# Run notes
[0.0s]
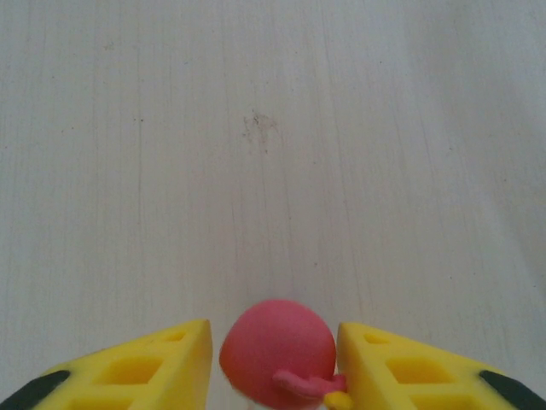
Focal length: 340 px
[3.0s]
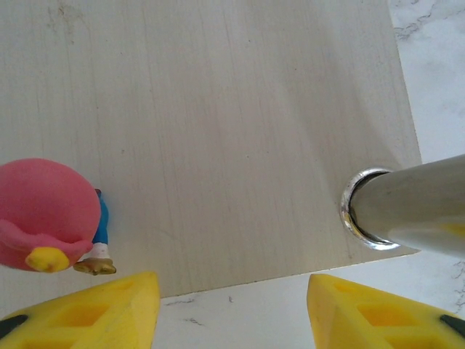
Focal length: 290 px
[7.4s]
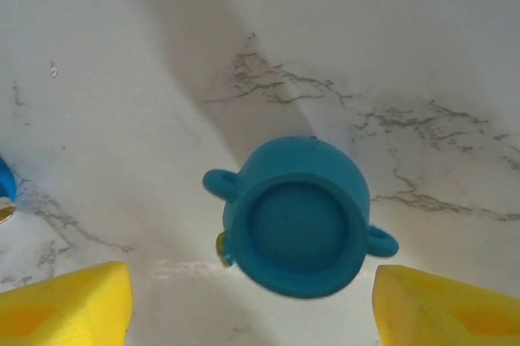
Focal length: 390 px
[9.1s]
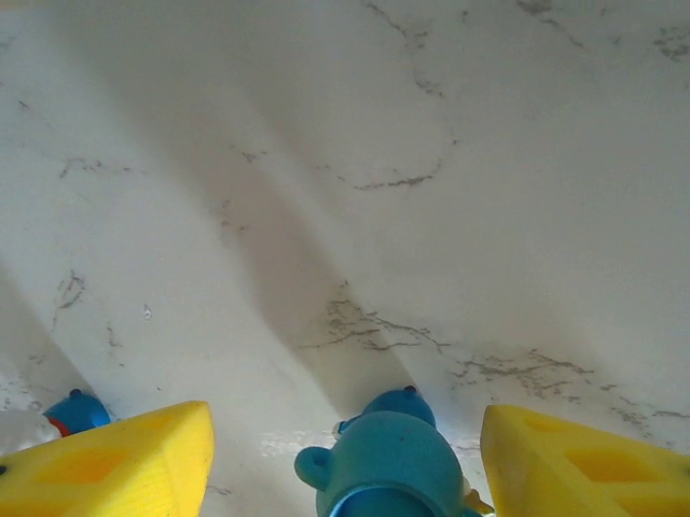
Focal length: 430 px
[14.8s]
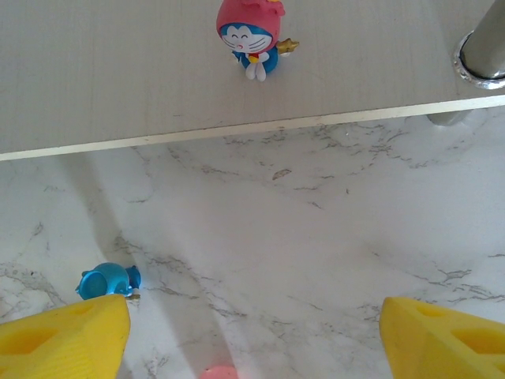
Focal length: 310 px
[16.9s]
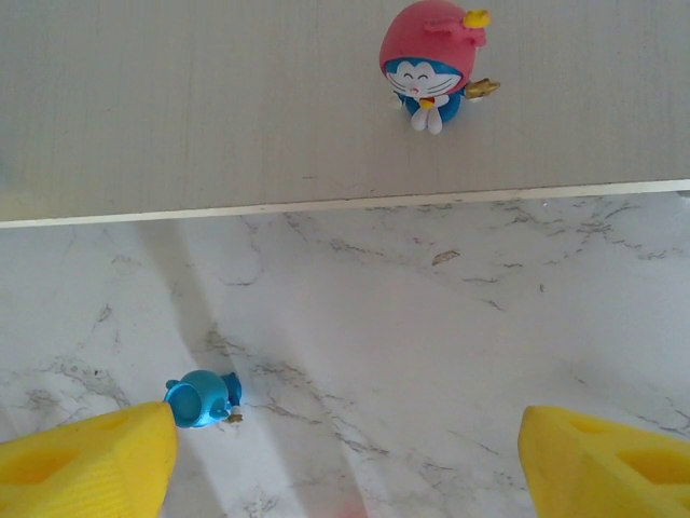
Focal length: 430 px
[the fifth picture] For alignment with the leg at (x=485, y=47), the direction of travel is right.
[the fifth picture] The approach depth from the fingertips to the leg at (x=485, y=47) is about 7.2 cm.
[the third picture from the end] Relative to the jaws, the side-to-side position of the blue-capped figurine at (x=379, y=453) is 0.6 cm right.
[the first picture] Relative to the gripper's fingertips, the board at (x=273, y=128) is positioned 0.1 cm left, 4.5 cm up and 6.2 cm forward.
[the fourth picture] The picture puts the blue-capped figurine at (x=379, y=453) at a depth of 7.6 cm.
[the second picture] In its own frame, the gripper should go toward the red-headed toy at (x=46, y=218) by 4.2 cm left and 3.6 cm up.
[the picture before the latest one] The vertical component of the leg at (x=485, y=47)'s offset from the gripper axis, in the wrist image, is 7.3 cm up.
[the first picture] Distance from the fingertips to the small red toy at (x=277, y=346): 1.7 cm.
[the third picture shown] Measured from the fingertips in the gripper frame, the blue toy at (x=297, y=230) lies 0.8 cm right, 2.9 cm up and 1.6 cm back.
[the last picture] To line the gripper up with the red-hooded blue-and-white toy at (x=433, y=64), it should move 2.5 cm right and 7.3 cm up.
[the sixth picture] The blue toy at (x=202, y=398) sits 13.8 cm from the gripper's fingertips.
